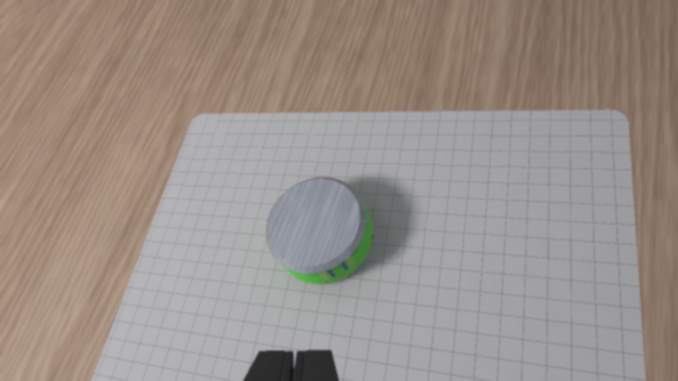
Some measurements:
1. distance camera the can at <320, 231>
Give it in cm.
Depth: 39.6 centimetres.
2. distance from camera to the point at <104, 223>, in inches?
I'd estimate 20.1 inches.
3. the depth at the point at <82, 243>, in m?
It's roughly 0.506 metres from the lens.
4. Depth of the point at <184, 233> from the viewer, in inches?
Looks like 18.7 inches.
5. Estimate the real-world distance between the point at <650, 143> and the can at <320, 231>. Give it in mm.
Somewhere around 266 millimetres.
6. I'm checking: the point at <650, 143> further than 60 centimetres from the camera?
nope
